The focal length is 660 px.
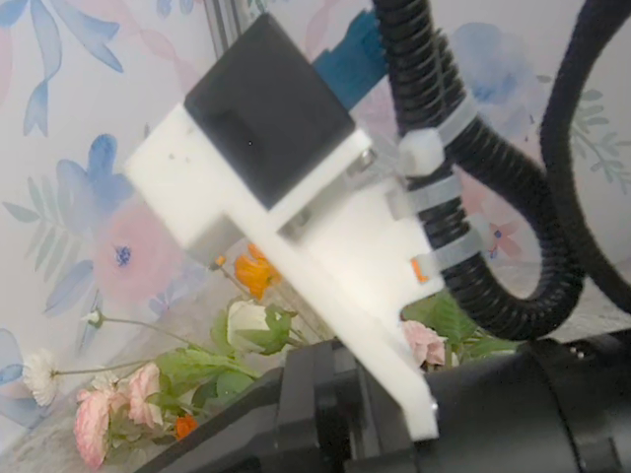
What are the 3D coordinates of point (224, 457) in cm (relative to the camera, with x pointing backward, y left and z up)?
(-15.9, 2.2, -5.1)

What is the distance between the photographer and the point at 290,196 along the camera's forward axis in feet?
0.478

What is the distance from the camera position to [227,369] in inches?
24.40

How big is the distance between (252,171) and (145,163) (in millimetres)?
24

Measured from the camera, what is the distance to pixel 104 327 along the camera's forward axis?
790 mm

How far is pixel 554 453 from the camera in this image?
157mm

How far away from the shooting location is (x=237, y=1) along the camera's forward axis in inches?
35.82

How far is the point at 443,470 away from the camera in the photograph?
0.514 feet

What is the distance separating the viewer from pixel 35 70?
70.3cm

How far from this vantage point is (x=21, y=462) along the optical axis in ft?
2.040

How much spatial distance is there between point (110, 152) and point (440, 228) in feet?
2.289

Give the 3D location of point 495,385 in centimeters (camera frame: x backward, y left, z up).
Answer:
(-16.9, -4.0, -3.4)

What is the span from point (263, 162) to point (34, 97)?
25.21 inches

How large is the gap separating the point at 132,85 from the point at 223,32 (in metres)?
0.157

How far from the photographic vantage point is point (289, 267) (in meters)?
0.147

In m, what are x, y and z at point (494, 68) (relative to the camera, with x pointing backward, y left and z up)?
(-0.800, -0.167, 0.150)

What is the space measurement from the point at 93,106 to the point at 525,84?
453 millimetres

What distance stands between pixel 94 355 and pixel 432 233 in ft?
2.287
